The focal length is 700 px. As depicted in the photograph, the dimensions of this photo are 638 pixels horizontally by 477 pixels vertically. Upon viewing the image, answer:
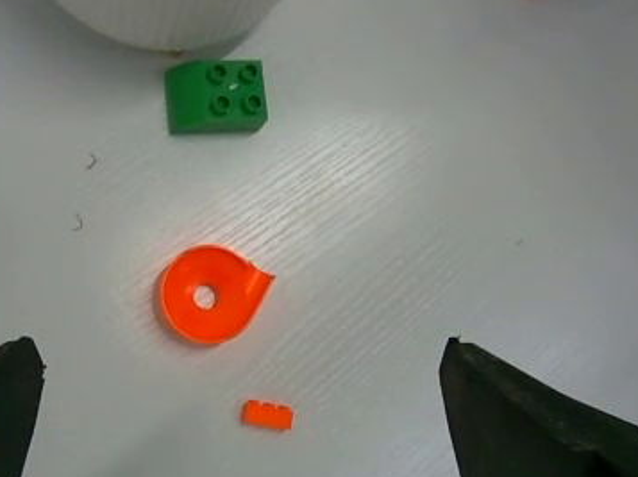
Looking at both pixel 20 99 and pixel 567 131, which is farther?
pixel 567 131

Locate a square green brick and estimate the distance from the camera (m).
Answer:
(218, 93), 0.346 m

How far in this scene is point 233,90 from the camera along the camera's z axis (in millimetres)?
352

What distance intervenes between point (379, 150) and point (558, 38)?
0.146m

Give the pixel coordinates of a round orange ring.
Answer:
(236, 292)

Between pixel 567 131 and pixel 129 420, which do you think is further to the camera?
pixel 567 131

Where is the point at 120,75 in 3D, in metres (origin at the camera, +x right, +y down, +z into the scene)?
(-0.101, -0.082, 0.353)

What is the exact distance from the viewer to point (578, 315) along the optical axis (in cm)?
41.7

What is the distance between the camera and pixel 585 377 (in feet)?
1.351

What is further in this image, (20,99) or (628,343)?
(628,343)

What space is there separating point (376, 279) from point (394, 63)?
4.90 inches

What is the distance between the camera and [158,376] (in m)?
0.334

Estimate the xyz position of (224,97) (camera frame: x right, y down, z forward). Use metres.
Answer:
(-0.047, -0.069, 0.347)

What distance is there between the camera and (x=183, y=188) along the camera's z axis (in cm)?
35.4

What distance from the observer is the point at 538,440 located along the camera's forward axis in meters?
0.099

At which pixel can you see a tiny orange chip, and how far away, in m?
(267, 415), 0.343 m

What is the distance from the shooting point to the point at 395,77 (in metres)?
0.404

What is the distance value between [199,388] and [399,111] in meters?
0.189

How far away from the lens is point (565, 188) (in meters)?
0.429
